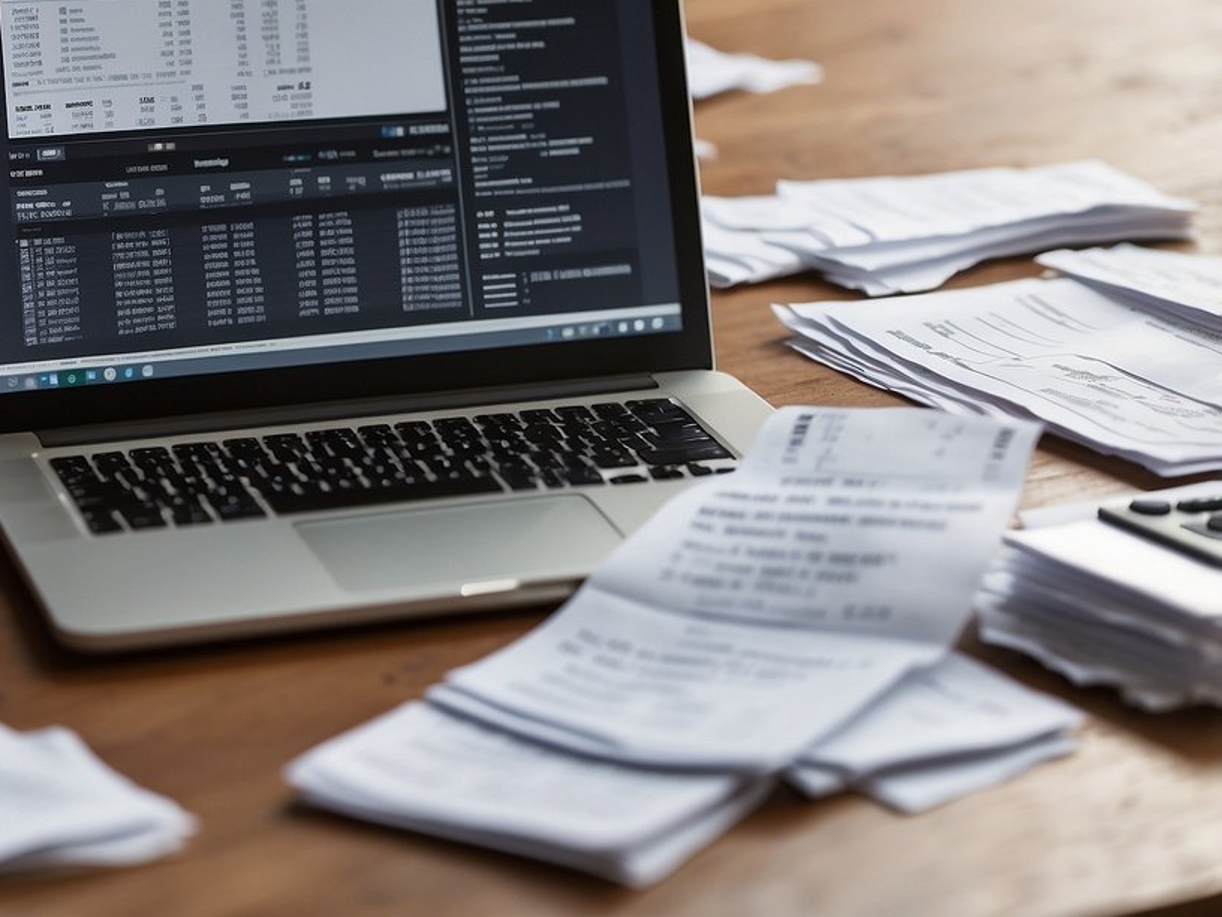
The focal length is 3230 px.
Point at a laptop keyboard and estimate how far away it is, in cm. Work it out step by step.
Pixel: (390, 463)
Opposite edges: (68, 490), (716, 441)
Apparent size = √((716 - 68)² + (490 - 441)²) = 650 px
Actual size ≈ 26.4 cm
Distance = focal length · actual size / apparent size = 3230 · 26.4 / 650 = 131.2 cm
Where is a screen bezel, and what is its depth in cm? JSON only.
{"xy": [312, 376], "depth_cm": 136.8}
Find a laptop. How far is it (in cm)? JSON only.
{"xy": [315, 225], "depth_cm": 138.3}
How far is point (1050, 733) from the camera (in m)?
1.14
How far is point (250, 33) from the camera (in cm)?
139.3
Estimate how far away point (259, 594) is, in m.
1.21
